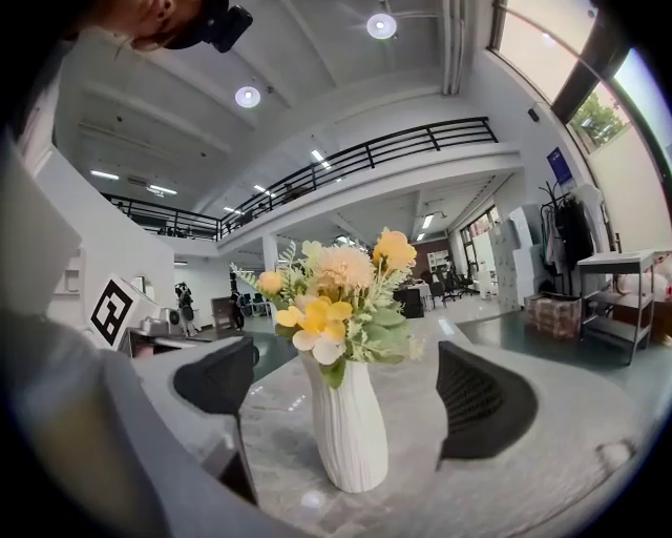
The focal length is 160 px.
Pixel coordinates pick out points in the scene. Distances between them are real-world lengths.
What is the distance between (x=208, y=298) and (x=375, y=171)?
22.443 feet

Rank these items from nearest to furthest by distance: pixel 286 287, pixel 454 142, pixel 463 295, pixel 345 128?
pixel 286 287 → pixel 454 142 → pixel 345 128 → pixel 463 295

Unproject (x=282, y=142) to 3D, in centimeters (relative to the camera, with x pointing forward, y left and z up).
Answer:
(374.5, 162.0, 350.1)

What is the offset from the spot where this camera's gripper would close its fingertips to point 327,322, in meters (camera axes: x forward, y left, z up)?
(0.020, 0.003, 0.006)

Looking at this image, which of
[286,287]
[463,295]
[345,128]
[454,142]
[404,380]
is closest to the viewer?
[286,287]

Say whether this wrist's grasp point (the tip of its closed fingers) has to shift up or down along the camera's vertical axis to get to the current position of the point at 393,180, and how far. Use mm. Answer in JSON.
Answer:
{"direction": "up", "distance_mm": 1527}

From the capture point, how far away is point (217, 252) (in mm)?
4600

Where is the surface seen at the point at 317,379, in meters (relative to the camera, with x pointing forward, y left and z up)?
(0.140, 0.022, -0.117)

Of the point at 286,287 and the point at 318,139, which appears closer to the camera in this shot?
the point at 286,287

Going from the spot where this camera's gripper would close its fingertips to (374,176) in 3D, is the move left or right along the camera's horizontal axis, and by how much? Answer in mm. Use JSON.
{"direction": "right", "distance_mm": 616}

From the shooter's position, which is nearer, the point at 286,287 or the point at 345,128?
the point at 286,287

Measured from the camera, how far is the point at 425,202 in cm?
360.9

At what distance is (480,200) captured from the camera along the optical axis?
10.942 feet

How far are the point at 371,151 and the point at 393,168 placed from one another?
0.846 meters

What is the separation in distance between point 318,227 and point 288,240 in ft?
3.771

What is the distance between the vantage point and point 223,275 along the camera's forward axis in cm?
584.1

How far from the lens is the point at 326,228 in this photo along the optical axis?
183.44 inches

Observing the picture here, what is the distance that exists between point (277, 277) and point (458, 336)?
713 millimetres

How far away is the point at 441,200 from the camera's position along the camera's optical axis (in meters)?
3.551

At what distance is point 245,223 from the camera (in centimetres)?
438.6

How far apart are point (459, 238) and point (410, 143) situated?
14.289 ft

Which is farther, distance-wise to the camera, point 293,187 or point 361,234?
point 361,234

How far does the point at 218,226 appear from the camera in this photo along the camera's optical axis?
16.482 ft

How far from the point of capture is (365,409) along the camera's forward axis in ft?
0.444

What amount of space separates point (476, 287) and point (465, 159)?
4611 mm

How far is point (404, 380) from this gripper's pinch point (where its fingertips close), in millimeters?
423

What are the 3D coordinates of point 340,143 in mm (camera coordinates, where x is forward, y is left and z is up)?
(3231, -23, 2875)
